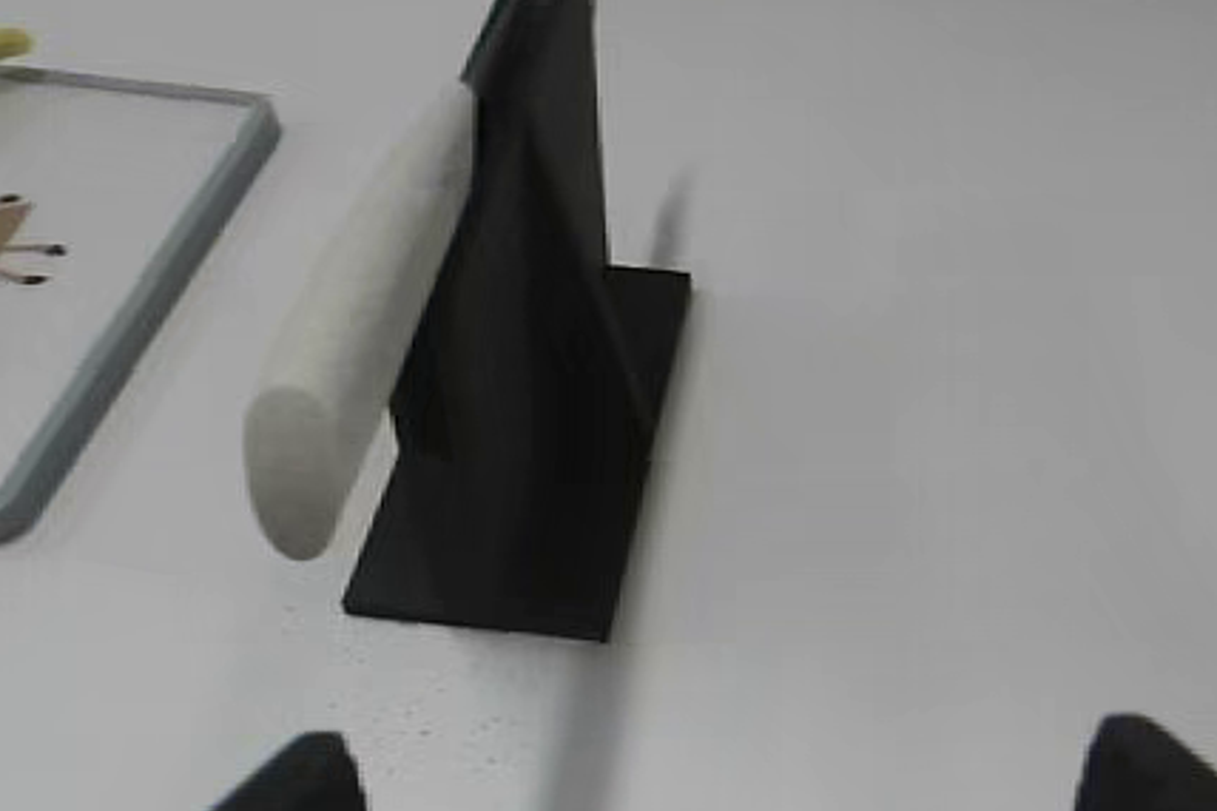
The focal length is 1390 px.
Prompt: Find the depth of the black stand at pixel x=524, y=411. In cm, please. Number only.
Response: 38.7

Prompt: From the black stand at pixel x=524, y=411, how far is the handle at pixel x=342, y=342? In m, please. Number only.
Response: 0.124

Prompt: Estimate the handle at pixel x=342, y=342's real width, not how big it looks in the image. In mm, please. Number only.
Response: 23

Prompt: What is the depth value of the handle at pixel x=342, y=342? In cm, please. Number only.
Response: 26.3

